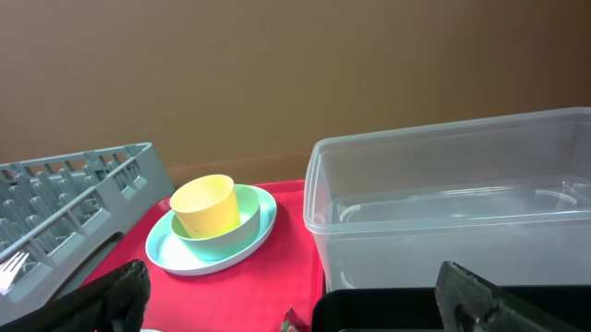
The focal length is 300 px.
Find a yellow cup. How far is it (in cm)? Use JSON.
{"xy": [204, 204], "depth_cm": 34.9}
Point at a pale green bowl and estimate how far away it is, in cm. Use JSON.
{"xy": [214, 248], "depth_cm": 34.5}
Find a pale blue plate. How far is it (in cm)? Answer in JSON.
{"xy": [169, 254], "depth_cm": 39.8}
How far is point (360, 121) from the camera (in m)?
0.598
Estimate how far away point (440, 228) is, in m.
0.219
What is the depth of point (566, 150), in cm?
35.3
